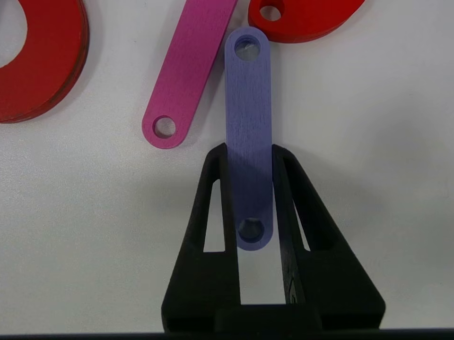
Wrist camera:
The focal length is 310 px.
### what length is the purple strip at (x=248, y=95)
Use inches.
3.3 inches

### If you stretched a string from the pink strip at (x=186, y=70) straight to the purple strip at (x=248, y=95), how long would it be? Use inches.
1.1 inches

### How far should the jaws open to grab the purple strip at (x=248, y=95)? Use inches.
0.6 inches

